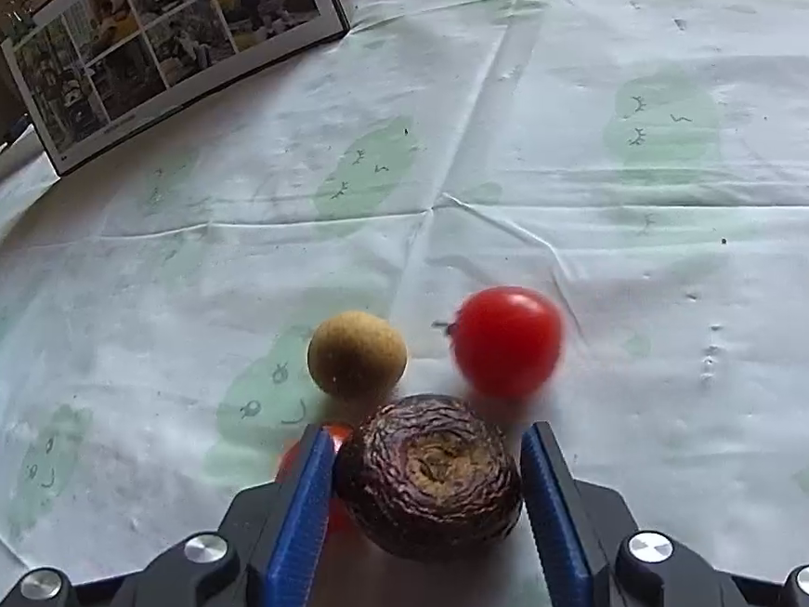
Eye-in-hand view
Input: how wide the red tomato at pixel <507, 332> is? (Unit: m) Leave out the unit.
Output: 0.027
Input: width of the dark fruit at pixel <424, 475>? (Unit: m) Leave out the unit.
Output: 0.033
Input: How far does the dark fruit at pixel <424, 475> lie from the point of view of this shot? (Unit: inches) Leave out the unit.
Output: 4.1
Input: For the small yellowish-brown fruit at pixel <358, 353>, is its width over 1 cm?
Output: Yes.
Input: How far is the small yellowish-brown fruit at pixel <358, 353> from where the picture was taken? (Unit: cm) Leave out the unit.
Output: 15.3
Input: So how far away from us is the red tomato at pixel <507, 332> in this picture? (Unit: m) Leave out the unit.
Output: 0.134
